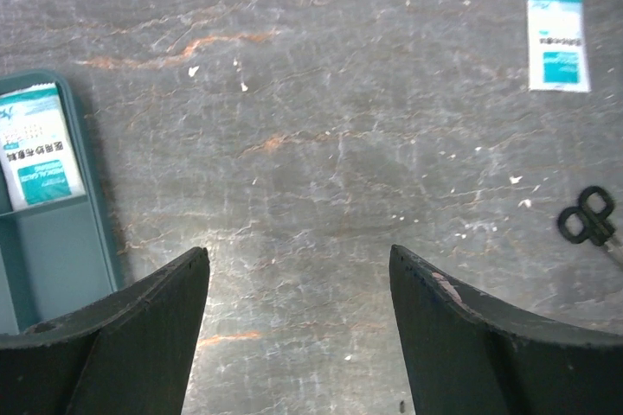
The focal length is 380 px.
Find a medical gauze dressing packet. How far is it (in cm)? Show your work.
Location: (22, 112)
Opposite edges: (16, 90), (46, 201)
Span in the image = √((46 − 16)² + (201 − 90)²) = 115 px
Real span ≈ 9.5 cm
Distance = focal length × real span ÷ span in the image = 380 × 9.5 ÷ 115 = 31.4 cm
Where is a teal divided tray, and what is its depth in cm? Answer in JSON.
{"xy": [25, 263], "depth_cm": 30.7}
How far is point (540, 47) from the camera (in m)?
0.364
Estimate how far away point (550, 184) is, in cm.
35.6
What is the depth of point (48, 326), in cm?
7.7
